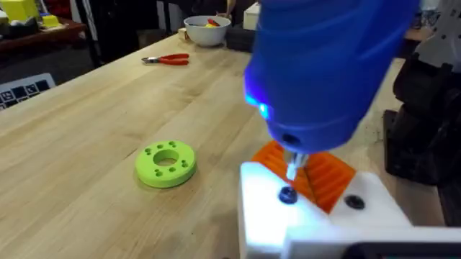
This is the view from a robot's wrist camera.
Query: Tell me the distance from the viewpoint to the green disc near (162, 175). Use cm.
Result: around 36.5 cm
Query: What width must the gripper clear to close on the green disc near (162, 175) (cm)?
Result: around 8.5 cm
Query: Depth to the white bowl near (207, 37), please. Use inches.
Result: around 32.3 in
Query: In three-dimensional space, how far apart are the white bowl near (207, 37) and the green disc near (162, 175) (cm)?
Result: around 57.9 cm
